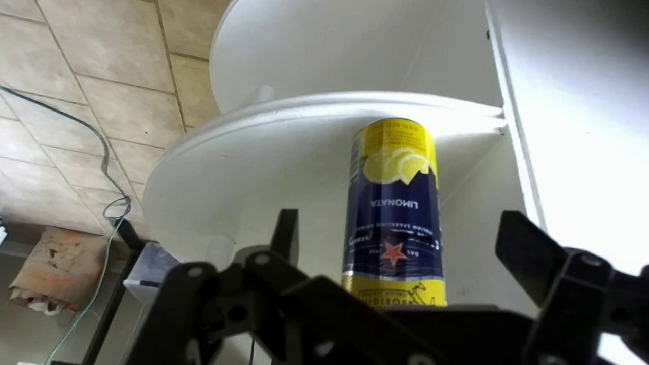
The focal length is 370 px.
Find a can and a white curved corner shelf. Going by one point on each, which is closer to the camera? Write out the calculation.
Can: at (395, 218), depth ≈ 20.2 cm
White curved corner shelf: at (228, 167), depth ≈ 32.1 cm
Compare the depths: 20.2 < 32.1
Closer to the camera: can
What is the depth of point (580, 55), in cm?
31.5
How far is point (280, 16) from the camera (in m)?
0.508
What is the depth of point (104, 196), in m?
1.850
